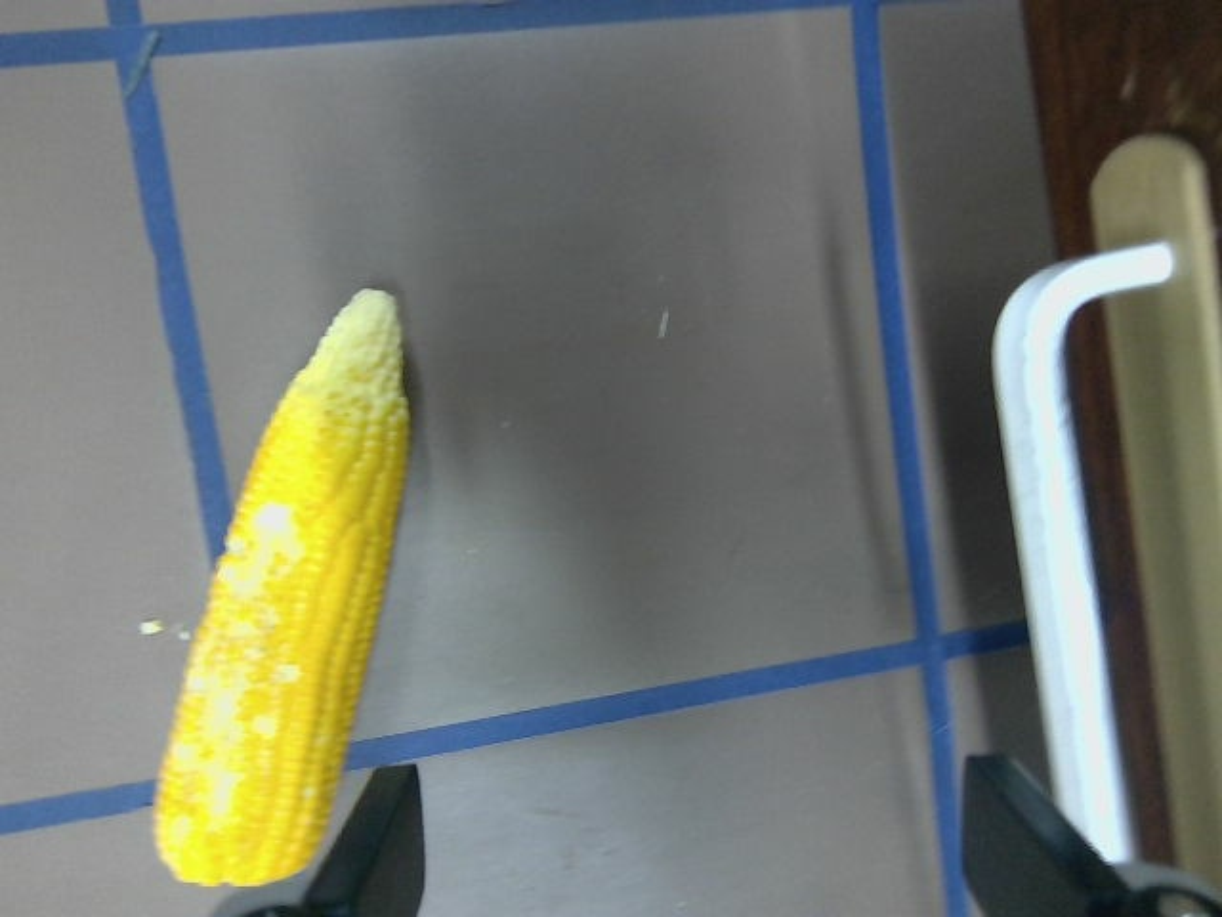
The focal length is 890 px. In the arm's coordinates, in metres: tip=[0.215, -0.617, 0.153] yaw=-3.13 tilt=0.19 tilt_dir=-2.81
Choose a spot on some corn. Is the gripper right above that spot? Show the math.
Corn: at (296, 631)
Spot straight below the gripper: (576, 602)
Offset right in the image ≈ -0.087 m
Offset up in the image ≈ 0.006 m (as if seen from straight overhead; perspective puts the point's pixel below the landing spot)
Image right, in the arm's axes = (cos(yaw), sin(yaw)) = (cos(-3.13), sin(-3.13)) = (-1.000, -0.012)
Image up, in the arm's axes = (-sin(yaw), cos(yaw)) = (0.012, -1.000)
Move = offset right * image right + offset up * image up = -0.087 * (-1.000, -0.012) + 0.006 * (0.012, -1.000) = (0.087, -0.005) m
Target = tip + move = (0.215, -0.617) + (0.087, -0.005) = (0.302, -0.622) m
Length of the move = sqrt(0.087^2 + (-0.005)^2) = 0.087 m
Lined up (within 0.02 m)? 0.087 >= 0.02, so no
